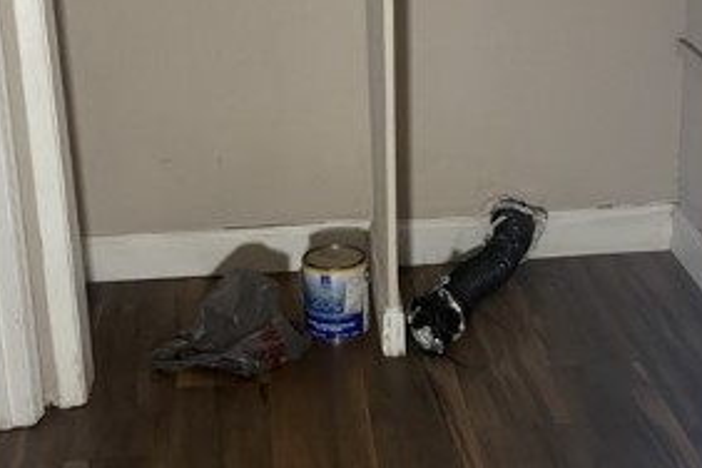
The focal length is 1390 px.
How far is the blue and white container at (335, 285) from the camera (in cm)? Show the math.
Edge pixels: (335, 240), (335, 343)
Real span ≈ 24.1 cm
Apparent span = 343 - 240 = 103 px
Distance from the camera = focal length × real span / apparent span = 1390 × 24.1 / 103 = 325.2 cm
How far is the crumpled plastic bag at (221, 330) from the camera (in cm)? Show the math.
Edge pixels: (159, 349), (306, 349)
Real span ≈ 34.1 cm
Apparent span = 306 - 159 = 147 px
Distance from the camera = focal length × real span / apparent span = 1390 × 34.1 / 147 = 322.4 cm
